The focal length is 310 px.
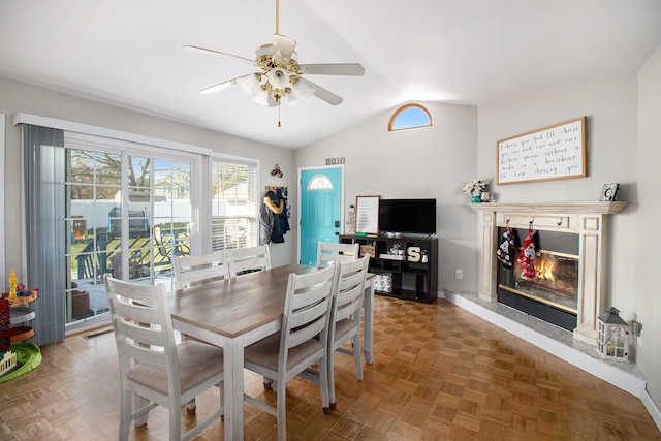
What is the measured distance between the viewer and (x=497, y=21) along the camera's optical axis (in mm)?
2275

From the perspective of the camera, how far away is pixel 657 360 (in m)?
2.00

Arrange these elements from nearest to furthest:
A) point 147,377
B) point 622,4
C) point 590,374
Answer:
point 147,377, point 622,4, point 590,374

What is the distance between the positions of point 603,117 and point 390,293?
306 centimetres

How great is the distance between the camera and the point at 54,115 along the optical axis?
2859mm

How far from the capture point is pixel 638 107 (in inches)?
96.4

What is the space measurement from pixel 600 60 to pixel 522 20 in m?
0.82

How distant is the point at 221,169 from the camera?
465 cm

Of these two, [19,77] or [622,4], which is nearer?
[622,4]

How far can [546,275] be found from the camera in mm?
3207

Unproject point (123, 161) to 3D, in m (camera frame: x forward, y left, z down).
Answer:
(3.44, 2.27, -0.65)

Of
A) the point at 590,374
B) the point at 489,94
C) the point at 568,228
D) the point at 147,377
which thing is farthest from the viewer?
the point at 489,94

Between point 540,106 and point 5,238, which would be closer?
point 5,238

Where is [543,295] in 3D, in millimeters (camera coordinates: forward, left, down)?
(3242, -2210, 781)

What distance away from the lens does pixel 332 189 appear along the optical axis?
212 inches

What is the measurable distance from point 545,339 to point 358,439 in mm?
2124

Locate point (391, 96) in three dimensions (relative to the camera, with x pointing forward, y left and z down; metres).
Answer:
(4.30, -0.84, -1.70)

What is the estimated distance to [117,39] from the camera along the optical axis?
2.40 metres

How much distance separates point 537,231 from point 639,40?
5.78 feet

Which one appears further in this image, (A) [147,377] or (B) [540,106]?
(B) [540,106]

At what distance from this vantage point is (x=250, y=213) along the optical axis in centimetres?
512

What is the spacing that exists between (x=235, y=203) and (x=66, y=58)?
8.83 ft

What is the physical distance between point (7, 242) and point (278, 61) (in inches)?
110
